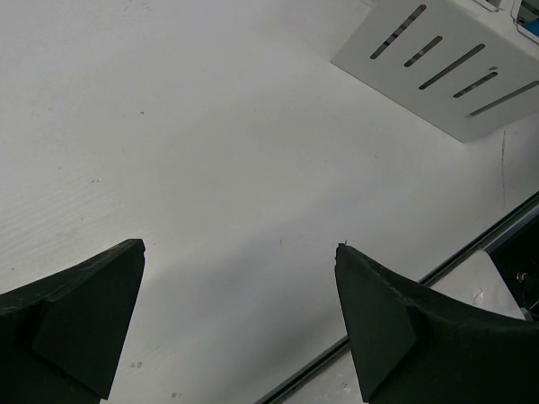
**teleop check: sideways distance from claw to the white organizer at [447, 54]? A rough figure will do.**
right by 182 mm

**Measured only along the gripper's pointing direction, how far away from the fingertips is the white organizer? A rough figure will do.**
230 mm

